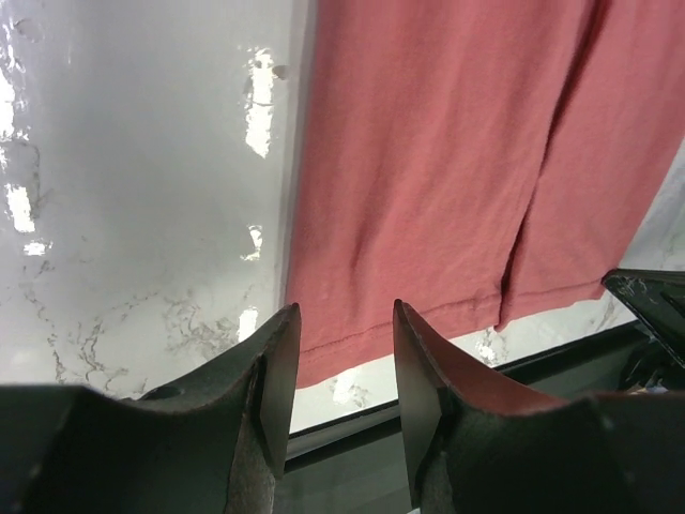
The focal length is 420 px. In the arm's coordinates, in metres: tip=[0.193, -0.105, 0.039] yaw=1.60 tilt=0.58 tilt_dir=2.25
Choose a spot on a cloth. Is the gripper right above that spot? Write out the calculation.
Cloth: pixel (443, 101)
Going straight down, the gripper lands at: (305, 264)
Gap right in the picture ~ 0.062 m
Gap up in the picture ~ 0.060 m
Picture right, in the arm's axes = (cos(yaw), sin(yaw)) = (cos(1.60), sin(1.60)) = (-0.029, 1.000)
Picture up, in the arm's axes = (-sin(yaw), cos(yaw)) = (-1.000, -0.029)
Move = gap right * picture right + gap up * picture up = 0.062 * (-0.029, 1.000) + 0.060 * (-1.000, -0.029) = (-0.062, 0.060) m
Goal = tip + move = (0.193, -0.105) + (-0.062, 0.060) = (0.131, -0.045) m
Distance to move = sqrt((-0.062)**2 + 0.060**2) = 0.086 m
Lined up (within 0.02 m)? 0.086 >= 0.02, so no
